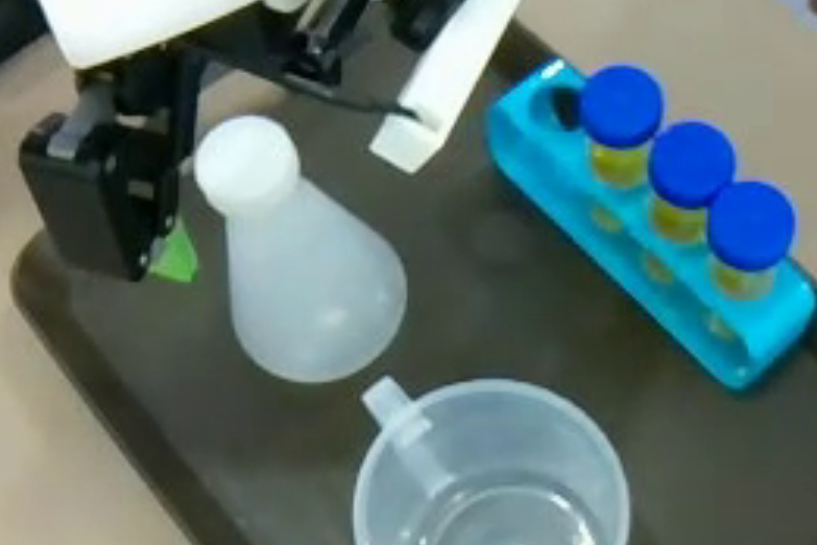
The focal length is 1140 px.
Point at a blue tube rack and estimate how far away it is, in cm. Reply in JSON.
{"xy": [624, 245], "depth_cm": 51.9}
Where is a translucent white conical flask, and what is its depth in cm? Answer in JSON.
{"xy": [308, 252], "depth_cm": 45.2}
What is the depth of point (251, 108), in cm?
59.0
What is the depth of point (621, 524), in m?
0.380
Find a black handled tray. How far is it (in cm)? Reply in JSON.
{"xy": [774, 490], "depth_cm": 49.7}
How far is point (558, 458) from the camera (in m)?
0.429
